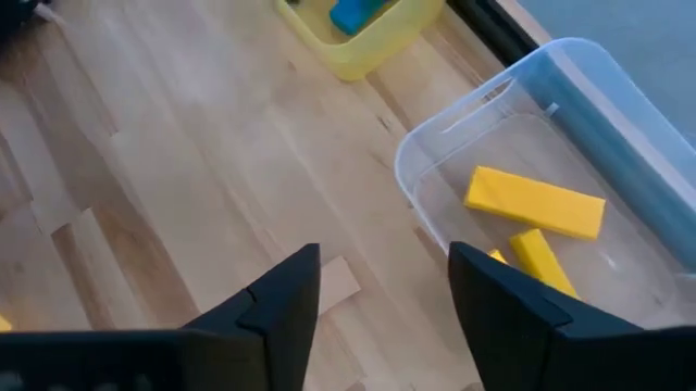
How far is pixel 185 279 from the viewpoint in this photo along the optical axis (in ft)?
0.958

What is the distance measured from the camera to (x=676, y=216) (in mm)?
240

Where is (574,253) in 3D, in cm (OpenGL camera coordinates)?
(16.4, -4.3, -25.9)

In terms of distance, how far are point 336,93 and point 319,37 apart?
0.059 metres

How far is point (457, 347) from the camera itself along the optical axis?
0.258m

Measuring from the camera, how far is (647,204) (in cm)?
25.0

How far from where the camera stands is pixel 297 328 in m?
0.079

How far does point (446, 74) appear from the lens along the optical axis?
29.7 cm

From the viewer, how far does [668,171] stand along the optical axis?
0.236m

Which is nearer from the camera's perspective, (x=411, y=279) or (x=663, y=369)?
(x=663, y=369)

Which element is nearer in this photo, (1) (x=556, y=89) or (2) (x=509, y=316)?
(2) (x=509, y=316)

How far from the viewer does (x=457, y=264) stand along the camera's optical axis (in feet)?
0.319

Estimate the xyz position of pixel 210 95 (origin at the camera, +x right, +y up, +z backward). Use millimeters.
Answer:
(-131, 93, -321)

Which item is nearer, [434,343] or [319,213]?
[434,343]

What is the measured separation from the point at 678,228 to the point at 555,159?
91mm

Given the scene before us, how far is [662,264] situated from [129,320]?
16.33 inches

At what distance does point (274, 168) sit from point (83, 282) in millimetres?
195

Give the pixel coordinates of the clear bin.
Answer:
(566, 163)
